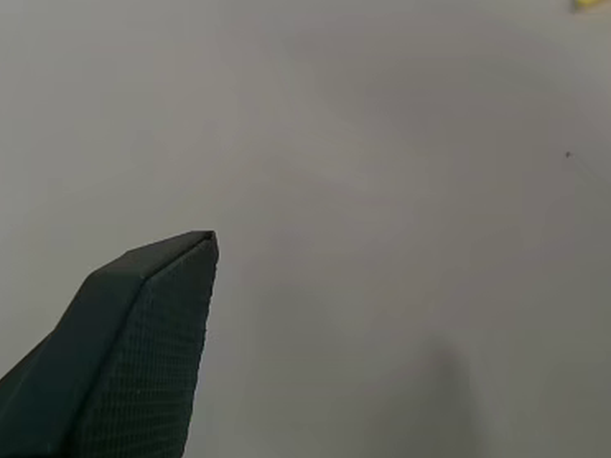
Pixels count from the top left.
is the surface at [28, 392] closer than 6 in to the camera yes
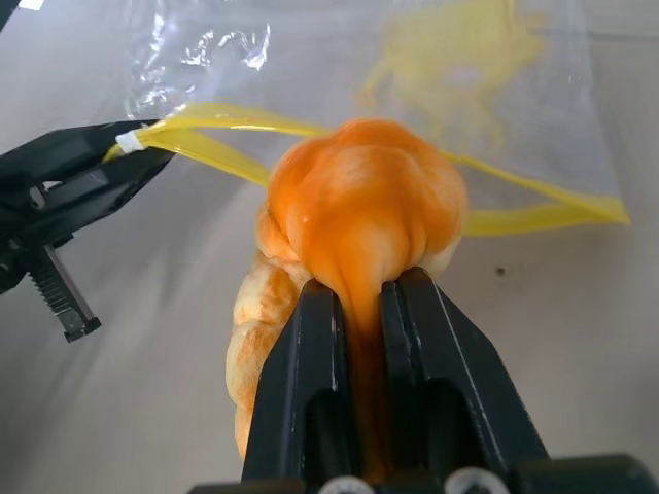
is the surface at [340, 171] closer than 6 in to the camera yes
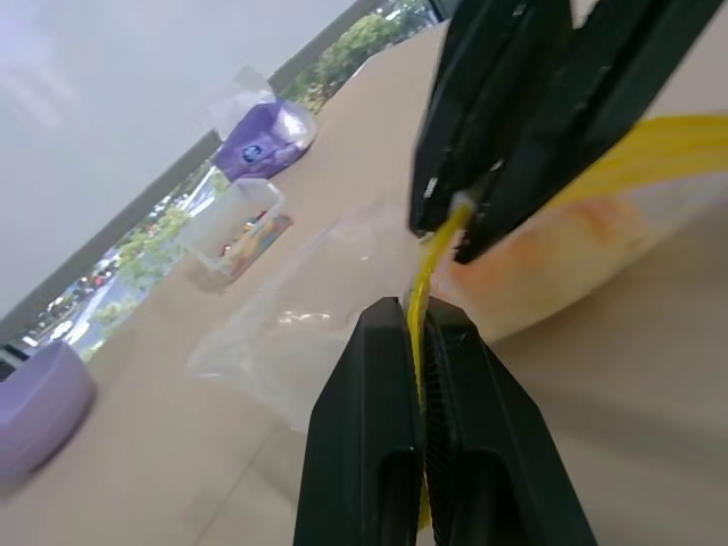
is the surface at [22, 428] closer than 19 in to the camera yes
